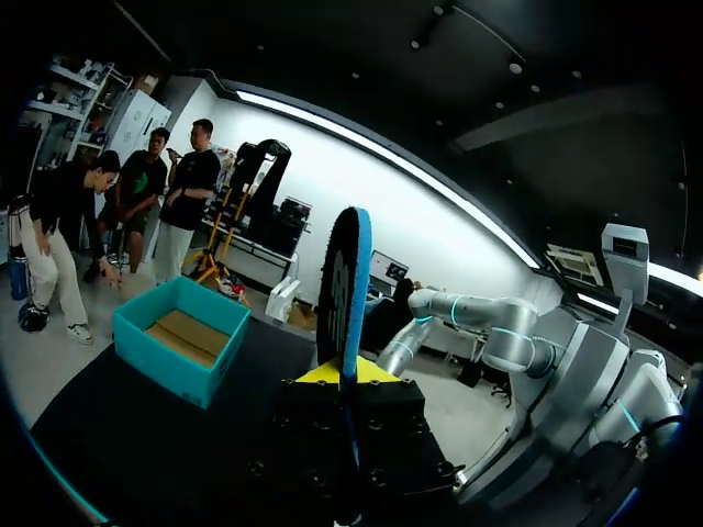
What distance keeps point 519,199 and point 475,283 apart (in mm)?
1755

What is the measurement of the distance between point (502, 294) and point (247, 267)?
15.121 ft

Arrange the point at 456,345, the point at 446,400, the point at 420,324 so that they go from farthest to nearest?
the point at 456,345 → the point at 446,400 → the point at 420,324

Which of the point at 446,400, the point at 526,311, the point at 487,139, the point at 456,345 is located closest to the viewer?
the point at 526,311

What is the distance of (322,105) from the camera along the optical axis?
2.427m

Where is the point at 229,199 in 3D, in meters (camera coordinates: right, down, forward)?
(-1.400, -0.812, 2.351)

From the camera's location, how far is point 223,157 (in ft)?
8.912

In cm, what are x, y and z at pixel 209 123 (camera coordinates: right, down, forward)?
(-114.7, -119.1, 136.0)

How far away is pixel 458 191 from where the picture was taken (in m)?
2.903

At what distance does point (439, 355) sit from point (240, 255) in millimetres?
3826

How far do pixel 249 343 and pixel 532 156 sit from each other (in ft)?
11.310

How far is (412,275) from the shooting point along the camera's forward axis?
348.3 cm

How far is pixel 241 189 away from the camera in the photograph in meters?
2.112

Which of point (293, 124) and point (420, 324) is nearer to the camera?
point (420, 324)

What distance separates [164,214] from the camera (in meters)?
1.399

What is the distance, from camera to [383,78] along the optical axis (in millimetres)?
2107

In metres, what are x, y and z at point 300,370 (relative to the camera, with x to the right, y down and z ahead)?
(-0.178, 0.367, 0.772)

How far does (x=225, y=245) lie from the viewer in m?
2.190

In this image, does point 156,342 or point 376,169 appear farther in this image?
point 376,169

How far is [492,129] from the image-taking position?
1726mm

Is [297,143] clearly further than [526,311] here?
Yes

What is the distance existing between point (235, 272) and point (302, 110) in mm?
2404

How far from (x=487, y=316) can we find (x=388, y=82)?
2950 mm
